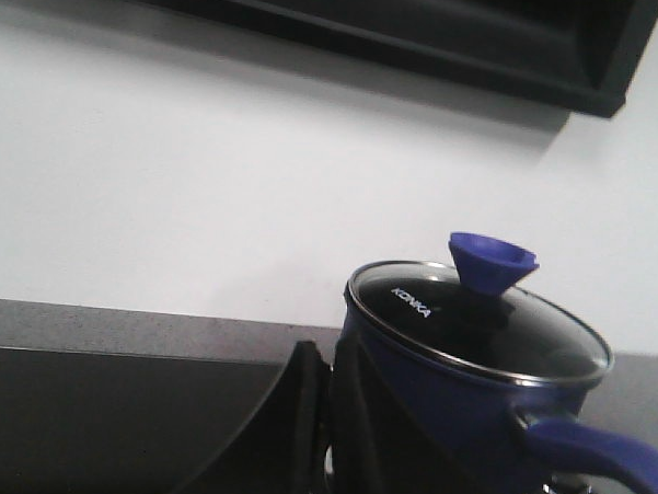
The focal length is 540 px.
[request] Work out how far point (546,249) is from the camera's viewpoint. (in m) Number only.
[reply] 0.669
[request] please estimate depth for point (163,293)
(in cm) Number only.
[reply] 57.7
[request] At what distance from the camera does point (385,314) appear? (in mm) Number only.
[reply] 319
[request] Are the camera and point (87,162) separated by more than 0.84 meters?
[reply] Nope.
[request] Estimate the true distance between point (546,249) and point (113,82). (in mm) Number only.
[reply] 522
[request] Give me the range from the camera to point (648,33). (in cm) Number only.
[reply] 52.1
